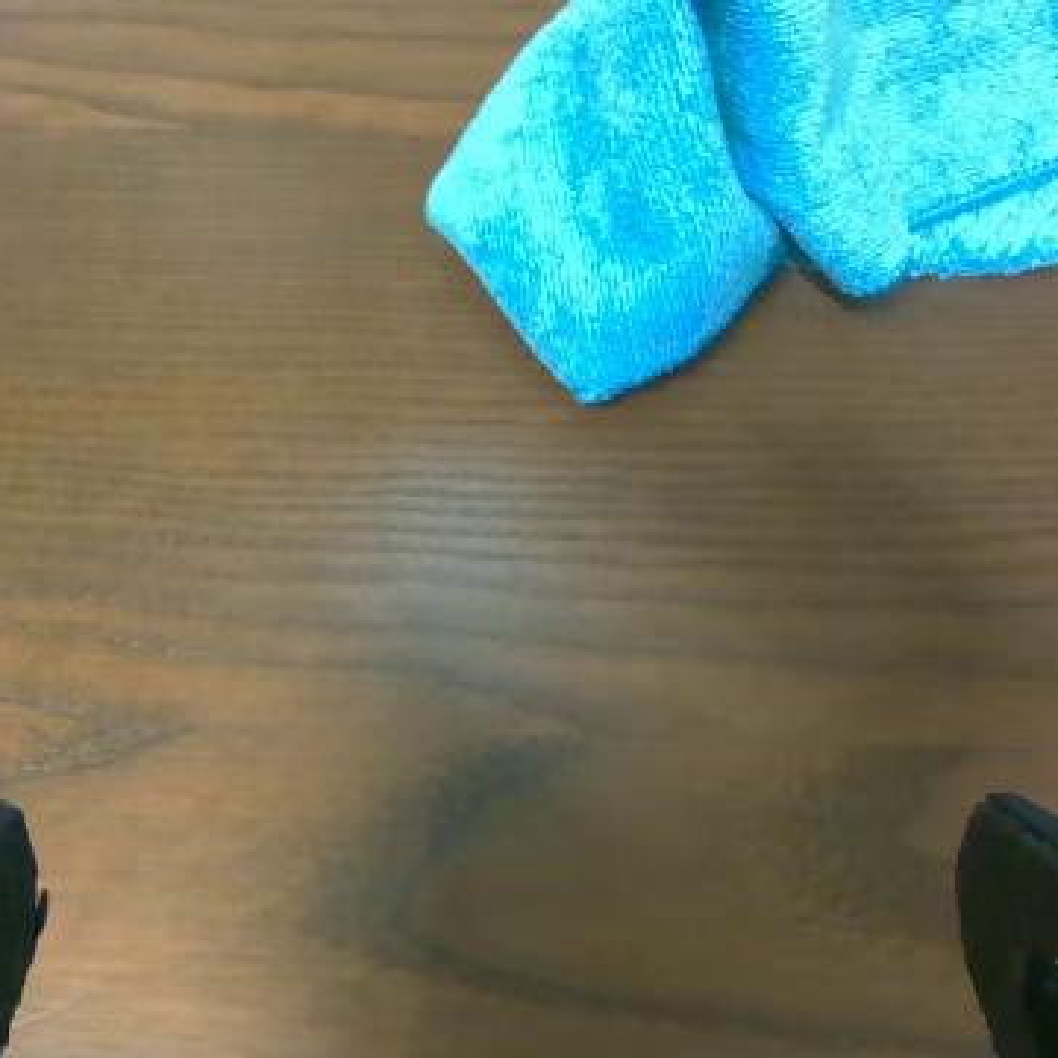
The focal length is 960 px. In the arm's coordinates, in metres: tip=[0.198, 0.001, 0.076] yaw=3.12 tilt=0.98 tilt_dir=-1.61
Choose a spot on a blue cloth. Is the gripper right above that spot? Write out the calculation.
Blue cloth: pixel (874, 136)
Spot straight below the gripper: (467, 976)
Error right in the picture ≈ 0.102 m
Error up in the picture ≈ 0.195 m
Picture right, in the arm's axes = (cos(yaw), sin(yaw)) = (cos(3.12), sin(3.12)) = (-1.000, 0.022)
Picture up, in the arm's axes = (-sin(yaw), cos(yaw)) = (-0.022, -1.000)
Move = error right * picture right + error up * picture up = 0.102 * (-1.000, 0.022) + 0.195 * (-0.022, -1.000) = (-0.106, -0.193) m
Goal = tip + move = (0.198, 0.001) + (-0.106, -0.193) = (0.092, -0.192) m
Length of the move = sqrt((-0.106)^2 + (-0.193)^2) = 0.220 m
Lined up (within 0.02 m)? 0.220 >= 0.02, so no
